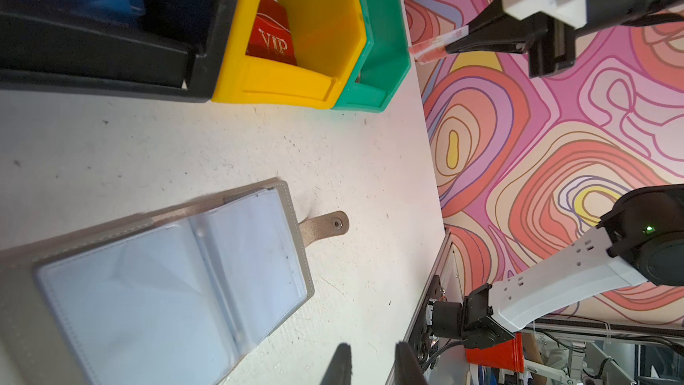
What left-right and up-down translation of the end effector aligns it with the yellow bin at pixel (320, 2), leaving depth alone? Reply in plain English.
That's 42 mm left and 134 mm up.
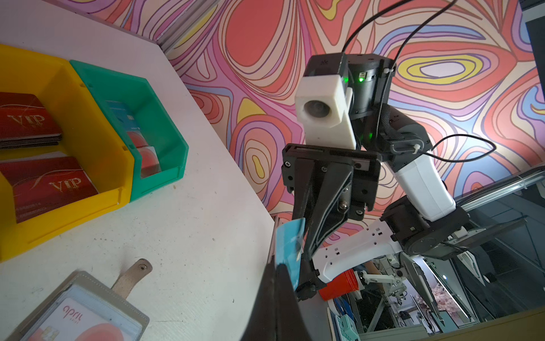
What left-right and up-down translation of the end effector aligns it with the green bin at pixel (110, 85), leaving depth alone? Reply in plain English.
That's 259 mm left and 60 mm up.
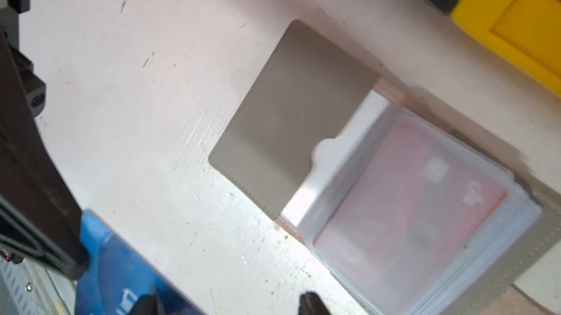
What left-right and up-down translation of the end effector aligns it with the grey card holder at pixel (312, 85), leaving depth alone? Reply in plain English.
That's 52 mm right and 7 mm up.
